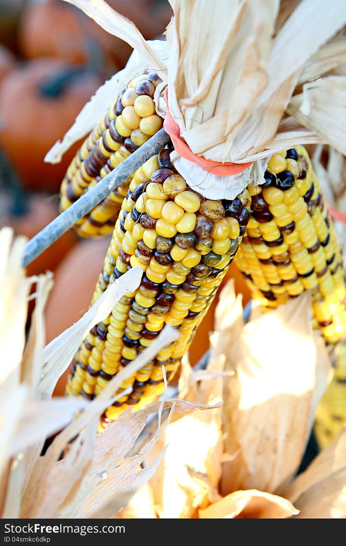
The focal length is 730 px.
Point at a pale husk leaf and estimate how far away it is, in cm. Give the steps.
Location: (271, 397)
Edges: (253, 487), (289, 302)
Apparent span = sqrt((289 - 253)^2 + (487 - 302)^2) = 188 px
Actual span ≈ 12.0 cm
Depth = focal length * actual span / apparent span = 730 * 12.0 / 188 = 46.6 cm
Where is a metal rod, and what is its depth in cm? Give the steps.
Location: (93, 196)
Edges: (23, 257), (165, 133)
Apparent span = sqrt((165 - 23)^2 + (257 - 133)^2) = 189 px
Actual span ≈ 8.2 cm
Depth = focal length * actual span / apparent span = 730 * 8.2 / 189 = 31.7 cm
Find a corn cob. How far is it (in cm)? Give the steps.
Location: (167, 282)
Edges: (103, 424), (193, 190)
Apparent span = sqrt((193 - 103)^2 + (424 - 190)^2) = 251 px
Actual span ≈ 12.6 cm
Depth = focal length * actual span / apparent span = 730 * 12.6 / 251 = 36.6 cm
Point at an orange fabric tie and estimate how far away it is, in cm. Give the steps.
Location: (192, 156)
Edges: (163, 122), (229, 176)
Apparent span = sqrt((229 - 163)^2 + (176 - 122)^2) = 85 px
Actual span ≈ 3.9 cm
Depth = focal length * actual span / apparent span = 730 * 3.9 / 85 = 33.5 cm
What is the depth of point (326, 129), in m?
0.32
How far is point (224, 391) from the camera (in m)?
0.48
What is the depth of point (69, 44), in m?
1.25
